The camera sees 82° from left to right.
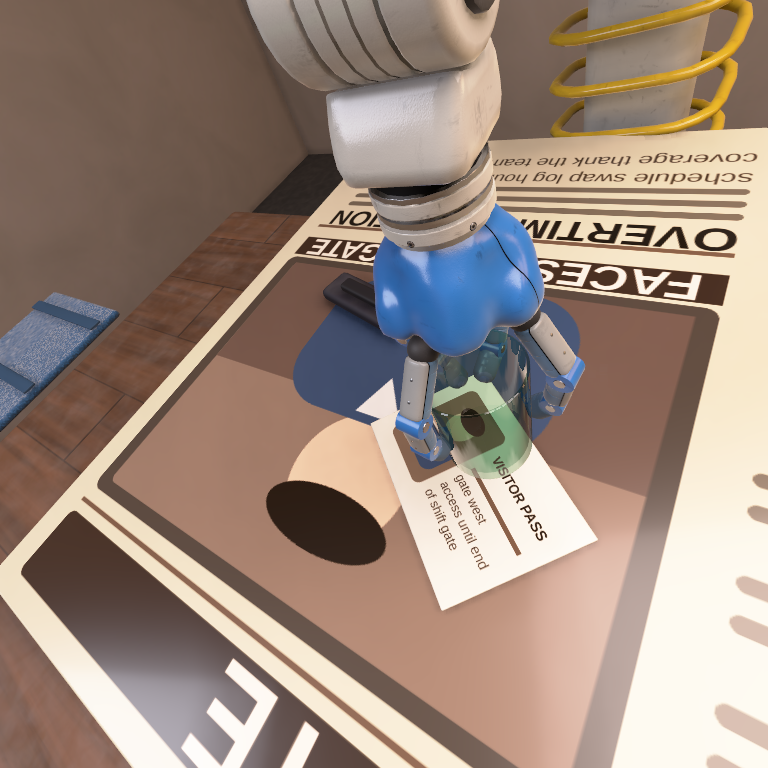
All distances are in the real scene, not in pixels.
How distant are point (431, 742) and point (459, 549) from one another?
14.5 cm

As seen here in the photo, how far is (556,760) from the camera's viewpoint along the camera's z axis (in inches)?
12.17

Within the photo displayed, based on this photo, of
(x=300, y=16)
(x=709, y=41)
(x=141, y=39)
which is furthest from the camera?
(x=141, y=39)

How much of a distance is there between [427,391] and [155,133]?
2.466 m

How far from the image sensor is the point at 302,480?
51.4 cm

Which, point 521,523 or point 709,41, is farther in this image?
point 709,41

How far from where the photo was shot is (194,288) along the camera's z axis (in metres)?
0.867

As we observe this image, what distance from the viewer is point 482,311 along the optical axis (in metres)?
0.224

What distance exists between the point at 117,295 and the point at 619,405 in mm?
2325

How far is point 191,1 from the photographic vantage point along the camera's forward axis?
2092 mm

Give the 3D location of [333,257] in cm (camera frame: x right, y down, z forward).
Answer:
(-8.9, -22.2, 77.1)

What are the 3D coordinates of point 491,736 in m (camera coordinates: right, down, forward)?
(0.080, 0.262, 0.327)

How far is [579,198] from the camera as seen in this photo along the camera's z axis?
662 millimetres

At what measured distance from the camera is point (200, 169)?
7.628ft

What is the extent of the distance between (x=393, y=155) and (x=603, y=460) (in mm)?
360

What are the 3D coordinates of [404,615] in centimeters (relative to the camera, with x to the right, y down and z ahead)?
(1.8, 20.8, 39.5)

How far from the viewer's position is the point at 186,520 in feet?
1.741

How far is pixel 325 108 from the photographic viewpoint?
2553 millimetres

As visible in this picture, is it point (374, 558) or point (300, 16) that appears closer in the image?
point (300, 16)

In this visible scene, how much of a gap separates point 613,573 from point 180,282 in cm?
88.6

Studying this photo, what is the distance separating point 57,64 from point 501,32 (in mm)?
1797

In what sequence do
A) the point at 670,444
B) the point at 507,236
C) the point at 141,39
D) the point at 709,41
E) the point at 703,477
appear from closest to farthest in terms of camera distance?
the point at 507,236
the point at 703,477
the point at 670,444
the point at 709,41
the point at 141,39

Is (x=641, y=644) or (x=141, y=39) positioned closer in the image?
(x=641, y=644)
